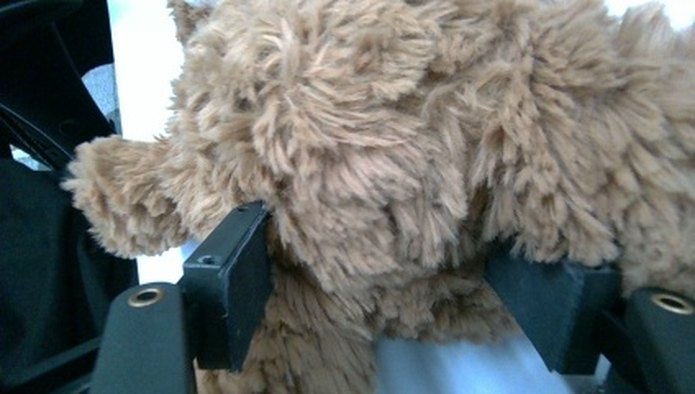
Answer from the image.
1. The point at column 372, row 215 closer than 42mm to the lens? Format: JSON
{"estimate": false}
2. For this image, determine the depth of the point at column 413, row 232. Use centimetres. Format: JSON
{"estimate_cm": 8.2}
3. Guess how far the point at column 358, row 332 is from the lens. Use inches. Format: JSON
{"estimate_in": 4.3}
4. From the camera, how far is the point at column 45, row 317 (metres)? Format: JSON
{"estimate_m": 0.226}
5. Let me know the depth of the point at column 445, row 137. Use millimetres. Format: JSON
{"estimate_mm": 77}
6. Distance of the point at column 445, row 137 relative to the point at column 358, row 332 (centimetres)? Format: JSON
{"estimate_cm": 6.6}
